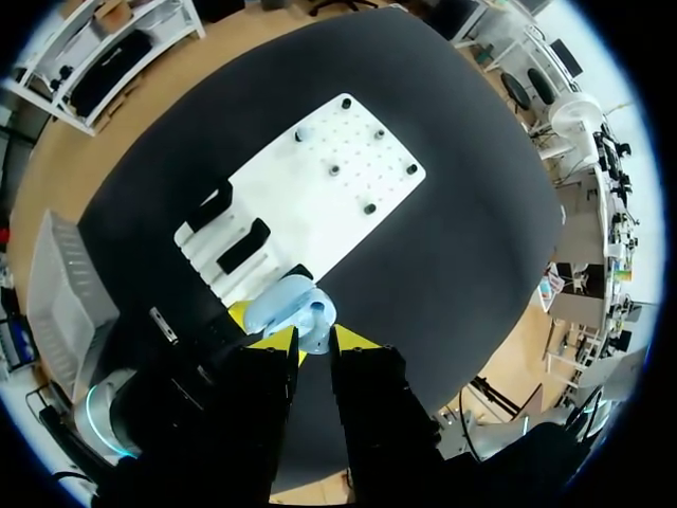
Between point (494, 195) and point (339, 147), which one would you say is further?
point (494, 195)

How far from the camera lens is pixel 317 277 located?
0.817 feet

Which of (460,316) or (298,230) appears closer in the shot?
(298,230)

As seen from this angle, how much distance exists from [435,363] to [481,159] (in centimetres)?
33.0

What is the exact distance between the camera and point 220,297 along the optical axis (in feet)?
0.779

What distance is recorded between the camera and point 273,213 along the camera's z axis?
0.244 m

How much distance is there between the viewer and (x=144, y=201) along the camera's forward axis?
23.3 cm

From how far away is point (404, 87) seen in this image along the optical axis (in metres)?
0.268

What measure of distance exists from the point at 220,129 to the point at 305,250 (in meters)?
0.197

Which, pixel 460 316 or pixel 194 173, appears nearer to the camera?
pixel 194 173

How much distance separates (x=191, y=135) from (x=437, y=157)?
34.3cm

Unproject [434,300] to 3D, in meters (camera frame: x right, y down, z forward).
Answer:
(0.147, 0.071, 0.268)

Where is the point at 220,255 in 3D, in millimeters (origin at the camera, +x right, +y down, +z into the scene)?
(-118, 10, 238)

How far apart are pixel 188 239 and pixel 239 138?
0.142 m

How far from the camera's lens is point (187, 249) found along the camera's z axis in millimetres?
234

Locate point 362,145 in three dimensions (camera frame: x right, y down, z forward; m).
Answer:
(0.048, -0.126, 0.255)

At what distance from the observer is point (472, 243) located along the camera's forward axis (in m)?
0.274

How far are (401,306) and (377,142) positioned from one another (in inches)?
8.26

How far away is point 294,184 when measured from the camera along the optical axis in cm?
24.7

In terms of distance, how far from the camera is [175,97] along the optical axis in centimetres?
23.4

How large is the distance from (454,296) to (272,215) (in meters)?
0.264
